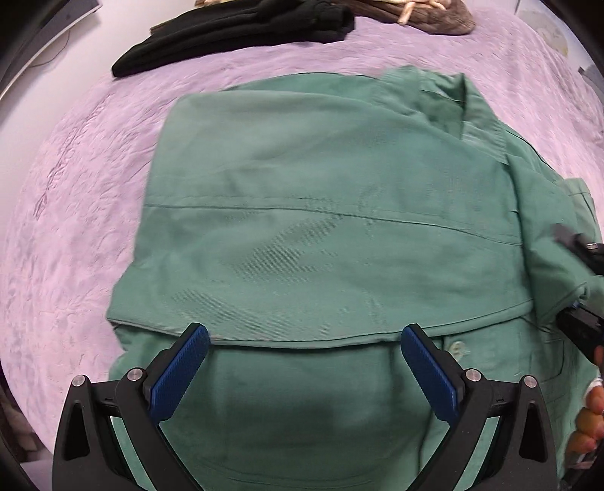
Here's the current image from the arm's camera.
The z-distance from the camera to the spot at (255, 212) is 5.0 in.
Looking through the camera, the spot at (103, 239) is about 5.1 in away.
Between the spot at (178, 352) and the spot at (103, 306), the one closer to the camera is the spot at (178, 352).
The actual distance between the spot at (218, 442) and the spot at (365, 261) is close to 5.3 in.
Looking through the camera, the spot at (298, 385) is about 4.2 in away.
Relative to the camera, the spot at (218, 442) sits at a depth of 3.7 in.
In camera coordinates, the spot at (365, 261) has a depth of 4.8 in.
